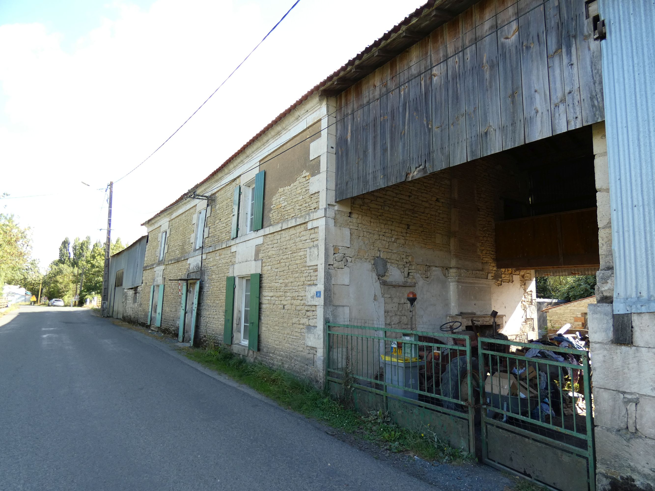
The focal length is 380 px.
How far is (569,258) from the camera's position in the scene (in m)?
8.58

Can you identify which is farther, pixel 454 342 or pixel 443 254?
pixel 443 254

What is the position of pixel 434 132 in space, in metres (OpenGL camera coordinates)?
(1.46, 1.55, -5.15)

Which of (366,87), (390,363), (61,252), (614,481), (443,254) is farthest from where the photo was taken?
(61,252)

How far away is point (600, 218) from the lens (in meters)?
3.56

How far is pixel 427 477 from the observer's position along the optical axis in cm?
372

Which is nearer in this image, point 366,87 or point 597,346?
point 597,346

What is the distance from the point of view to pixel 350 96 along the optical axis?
23.0 ft

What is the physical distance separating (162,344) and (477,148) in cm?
1119

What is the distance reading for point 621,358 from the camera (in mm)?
3131

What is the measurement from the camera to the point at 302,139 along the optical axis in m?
7.97

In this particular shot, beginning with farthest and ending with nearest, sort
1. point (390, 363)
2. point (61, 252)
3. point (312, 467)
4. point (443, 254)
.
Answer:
point (61, 252) > point (443, 254) > point (390, 363) > point (312, 467)

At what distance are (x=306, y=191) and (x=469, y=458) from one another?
530cm

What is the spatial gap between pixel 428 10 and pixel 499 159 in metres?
6.47

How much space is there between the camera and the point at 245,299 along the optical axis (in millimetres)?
9594

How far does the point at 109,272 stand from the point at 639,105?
28.1 m

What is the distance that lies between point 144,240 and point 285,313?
14.5 meters

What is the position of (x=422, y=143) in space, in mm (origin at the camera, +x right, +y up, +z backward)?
(1346, 1456, -5344)

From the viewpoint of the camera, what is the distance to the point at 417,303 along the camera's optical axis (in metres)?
8.00

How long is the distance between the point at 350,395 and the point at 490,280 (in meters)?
5.75

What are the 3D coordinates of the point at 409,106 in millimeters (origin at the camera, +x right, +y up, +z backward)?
(1241, 2104, -5695)

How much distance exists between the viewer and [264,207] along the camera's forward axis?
912cm

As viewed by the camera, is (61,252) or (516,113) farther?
(61,252)
